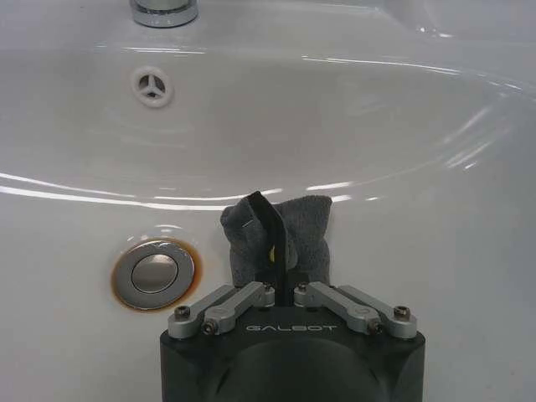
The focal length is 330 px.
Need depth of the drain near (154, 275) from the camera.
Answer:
Somewhere near 250 millimeters.
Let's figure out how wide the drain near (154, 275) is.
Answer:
I'd say 60 millimeters.
